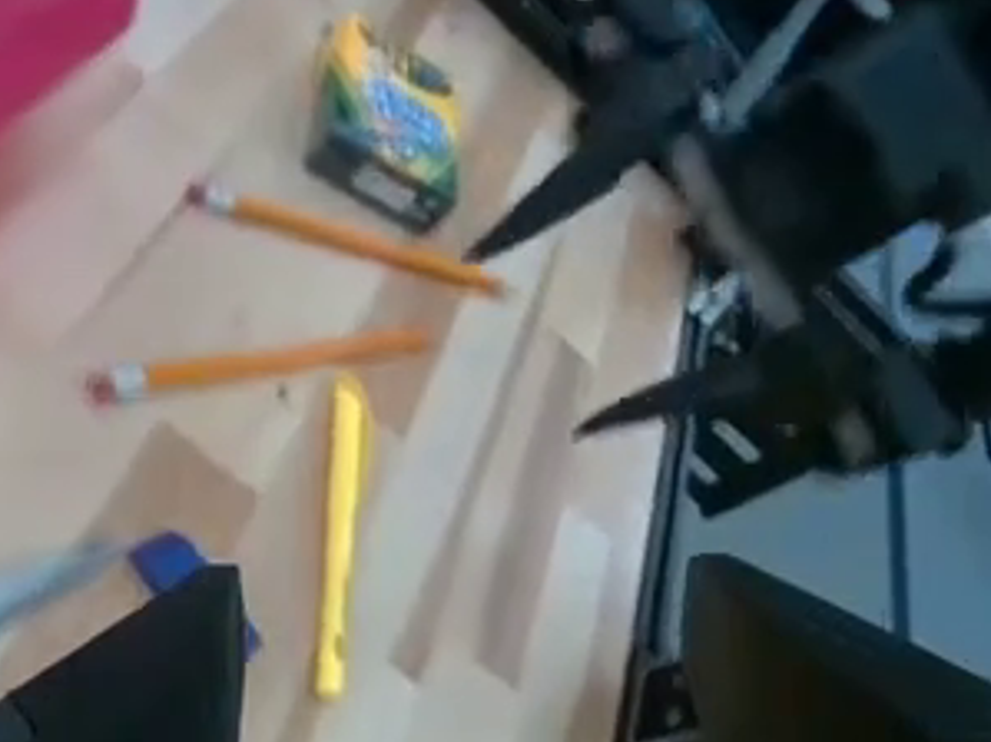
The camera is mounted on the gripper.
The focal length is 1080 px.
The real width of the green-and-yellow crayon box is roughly seventy-nine millimetres.
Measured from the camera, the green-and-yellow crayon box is five hundred three millimetres away.
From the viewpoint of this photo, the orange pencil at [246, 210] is four hundred sixty-three millimetres away.
